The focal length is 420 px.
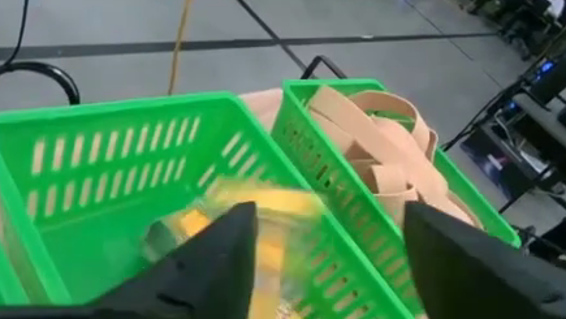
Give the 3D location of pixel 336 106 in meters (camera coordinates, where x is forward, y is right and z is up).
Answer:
(0.266, 0.034, 0.034)

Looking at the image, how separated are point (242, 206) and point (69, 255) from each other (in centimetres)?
11.4

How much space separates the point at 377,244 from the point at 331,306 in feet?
0.148

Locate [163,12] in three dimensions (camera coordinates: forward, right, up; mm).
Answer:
(2120, -608, 749)

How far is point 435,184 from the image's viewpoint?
0.850 feet

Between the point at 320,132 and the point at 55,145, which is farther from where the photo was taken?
the point at 320,132

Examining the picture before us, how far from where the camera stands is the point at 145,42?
6.165 feet

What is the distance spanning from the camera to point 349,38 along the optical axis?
317.6 cm

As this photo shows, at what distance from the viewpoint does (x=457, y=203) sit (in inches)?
10.80

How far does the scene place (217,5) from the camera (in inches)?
97.92

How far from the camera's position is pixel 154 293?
0.062 meters

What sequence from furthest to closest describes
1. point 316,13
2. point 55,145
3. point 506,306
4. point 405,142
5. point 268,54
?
point 316,13, point 268,54, point 405,142, point 55,145, point 506,306

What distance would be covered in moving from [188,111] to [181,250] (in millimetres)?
136

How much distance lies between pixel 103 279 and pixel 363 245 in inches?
5.02

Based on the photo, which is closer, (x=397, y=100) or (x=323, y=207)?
(x=323, y=207)

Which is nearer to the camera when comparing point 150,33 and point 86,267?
point 86,267

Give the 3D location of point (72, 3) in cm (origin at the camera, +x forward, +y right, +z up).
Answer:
(179.5, -90.7, 67.3)

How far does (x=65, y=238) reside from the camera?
0.611 ft

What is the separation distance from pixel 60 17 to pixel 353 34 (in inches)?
87.21

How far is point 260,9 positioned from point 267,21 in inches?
5.30

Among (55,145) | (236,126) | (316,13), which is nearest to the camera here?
(55,145)

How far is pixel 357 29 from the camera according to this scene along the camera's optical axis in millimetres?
3430

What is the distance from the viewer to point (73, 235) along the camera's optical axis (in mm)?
188
